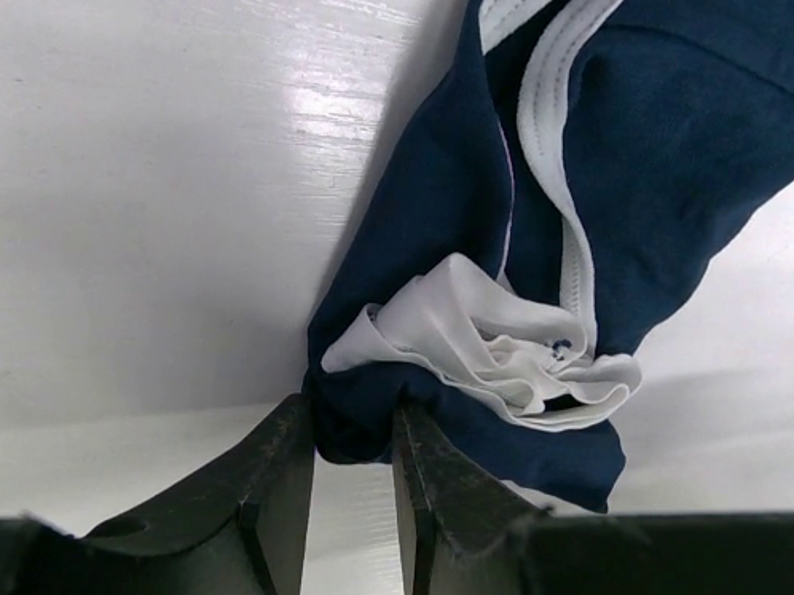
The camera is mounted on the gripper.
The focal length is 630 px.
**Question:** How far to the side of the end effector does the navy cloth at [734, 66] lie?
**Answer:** Right 7.4 cm.

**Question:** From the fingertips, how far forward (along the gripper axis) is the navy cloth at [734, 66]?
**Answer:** 3.3 cm.

